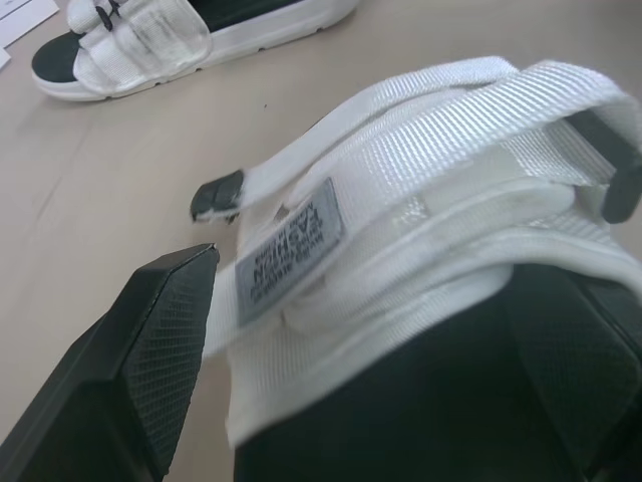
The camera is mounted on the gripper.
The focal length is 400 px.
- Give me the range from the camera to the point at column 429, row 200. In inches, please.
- 3.1 inches
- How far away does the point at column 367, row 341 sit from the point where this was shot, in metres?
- 0.087 metres
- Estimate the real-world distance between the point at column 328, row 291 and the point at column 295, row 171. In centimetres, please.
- 5.2 centimetres
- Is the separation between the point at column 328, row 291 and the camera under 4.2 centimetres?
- no
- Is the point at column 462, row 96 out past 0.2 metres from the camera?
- no
